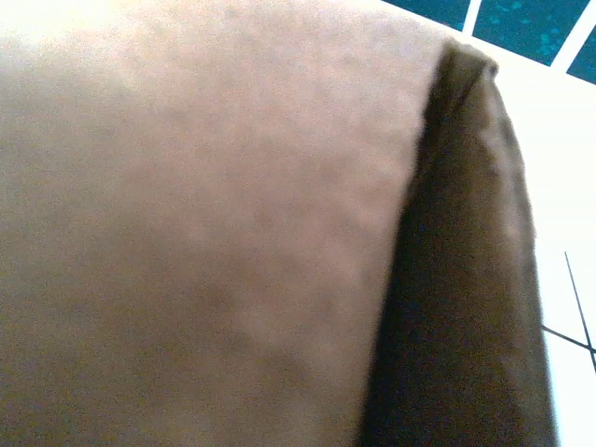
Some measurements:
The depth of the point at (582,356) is 24 centimeters.
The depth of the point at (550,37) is 26 centimeters.
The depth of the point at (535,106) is 29 centimeters.
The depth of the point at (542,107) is 28 centimeters.
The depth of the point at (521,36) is 26 centimeters.
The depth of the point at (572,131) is 29 centimeters.
